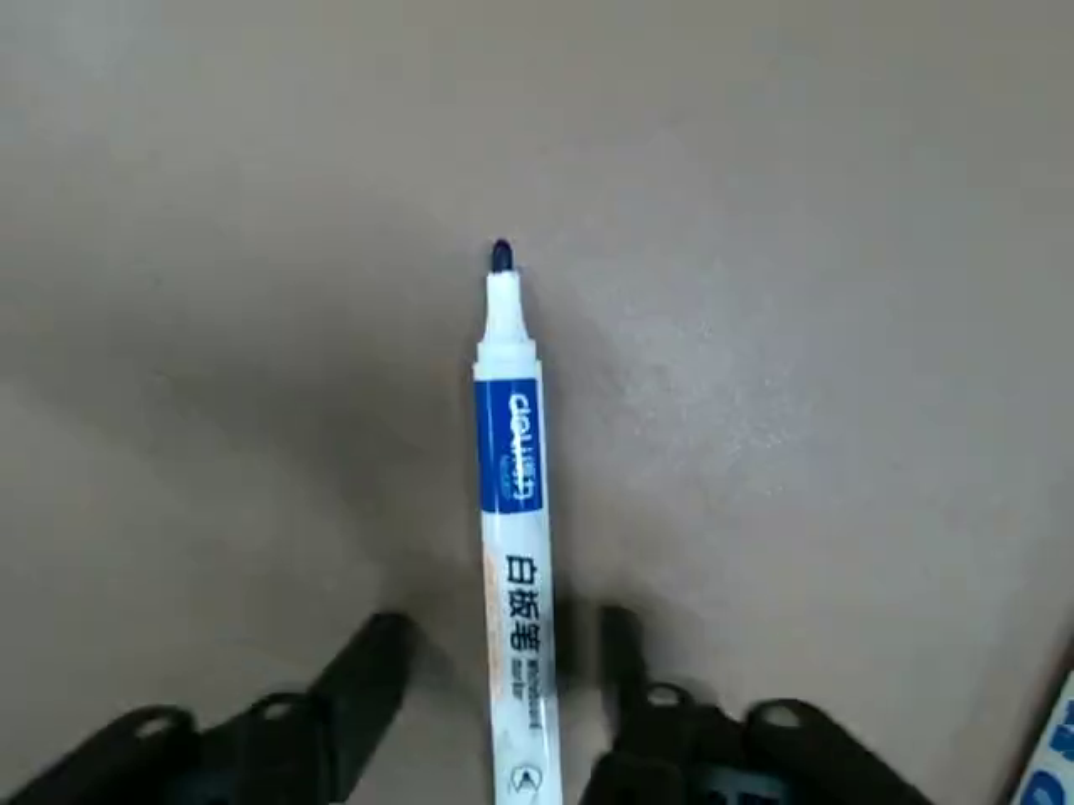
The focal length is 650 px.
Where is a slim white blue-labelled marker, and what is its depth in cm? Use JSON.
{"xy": [512, 460], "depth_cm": 13.6}
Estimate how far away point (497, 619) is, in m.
0.140
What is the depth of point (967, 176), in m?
0.147
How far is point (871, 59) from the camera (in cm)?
14.5
